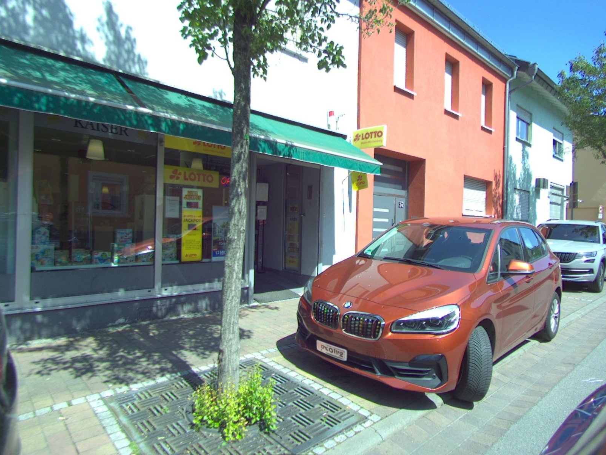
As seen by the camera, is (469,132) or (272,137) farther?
(469,132)

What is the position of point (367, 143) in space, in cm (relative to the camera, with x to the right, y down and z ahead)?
(134, -167, 786)

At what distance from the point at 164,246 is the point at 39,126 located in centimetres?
309

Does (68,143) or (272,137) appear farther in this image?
(68,143)

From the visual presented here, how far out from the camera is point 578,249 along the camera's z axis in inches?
355

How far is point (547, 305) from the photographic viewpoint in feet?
16.5

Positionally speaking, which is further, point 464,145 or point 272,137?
point 464,145

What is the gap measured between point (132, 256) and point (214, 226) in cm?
133

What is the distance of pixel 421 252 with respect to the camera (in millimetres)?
5536

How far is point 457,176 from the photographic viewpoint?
37.7ft

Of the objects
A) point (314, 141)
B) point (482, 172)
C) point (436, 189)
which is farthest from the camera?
point (482, 172)

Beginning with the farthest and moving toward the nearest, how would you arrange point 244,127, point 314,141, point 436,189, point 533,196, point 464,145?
1. point 533,196
2. point 464,145
3. point 436,189
4. point 314,141
5. point 244,127

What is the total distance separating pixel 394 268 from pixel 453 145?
8648mm

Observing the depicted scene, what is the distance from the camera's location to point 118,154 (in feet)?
30.0

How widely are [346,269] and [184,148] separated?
307 centimetres

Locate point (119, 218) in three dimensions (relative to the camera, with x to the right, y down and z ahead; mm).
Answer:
(-2433, -120, 4878)

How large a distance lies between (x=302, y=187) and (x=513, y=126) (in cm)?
1095

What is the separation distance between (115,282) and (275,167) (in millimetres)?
4651

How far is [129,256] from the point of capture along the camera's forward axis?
16.8 ft

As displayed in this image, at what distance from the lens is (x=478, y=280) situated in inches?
196

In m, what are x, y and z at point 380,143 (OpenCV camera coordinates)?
(1.55, -1.64, 7.69)

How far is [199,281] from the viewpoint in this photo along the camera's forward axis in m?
5.76

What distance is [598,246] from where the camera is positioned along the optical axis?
909 cm
